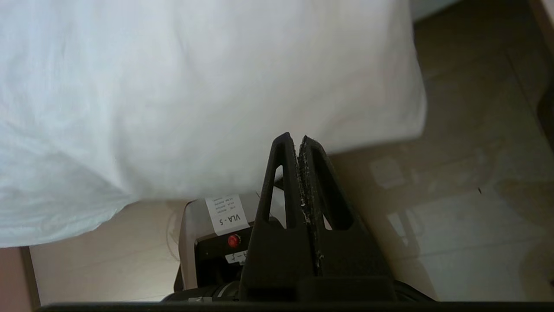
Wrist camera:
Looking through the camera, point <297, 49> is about 202 millimetres away.
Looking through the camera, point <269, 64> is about 209 millimetres away.
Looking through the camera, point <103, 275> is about 1347 millimetres away.
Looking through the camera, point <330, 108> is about 240 millimetres away.
